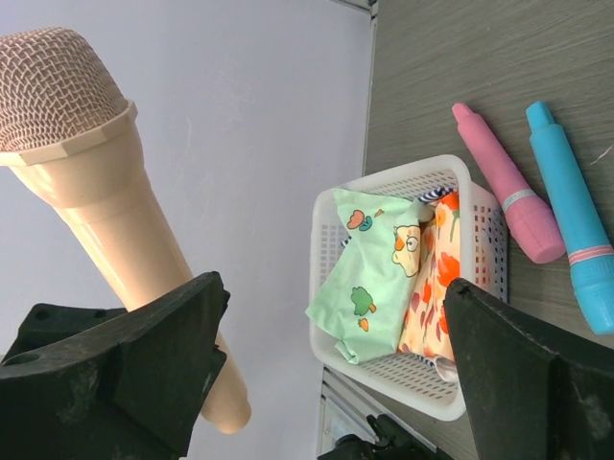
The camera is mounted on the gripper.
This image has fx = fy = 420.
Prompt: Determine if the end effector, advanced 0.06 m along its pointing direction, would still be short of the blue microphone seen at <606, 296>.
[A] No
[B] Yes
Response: [B]

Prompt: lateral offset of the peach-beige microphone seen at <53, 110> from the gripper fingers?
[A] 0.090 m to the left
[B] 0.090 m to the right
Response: [A]

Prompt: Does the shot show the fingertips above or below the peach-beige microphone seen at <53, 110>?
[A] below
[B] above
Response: [A]

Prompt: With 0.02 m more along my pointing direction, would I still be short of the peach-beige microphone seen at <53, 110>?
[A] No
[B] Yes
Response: [B]

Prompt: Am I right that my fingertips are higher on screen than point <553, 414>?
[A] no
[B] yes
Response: [B]

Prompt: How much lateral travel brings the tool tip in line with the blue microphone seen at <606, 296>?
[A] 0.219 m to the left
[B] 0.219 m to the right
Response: [B]

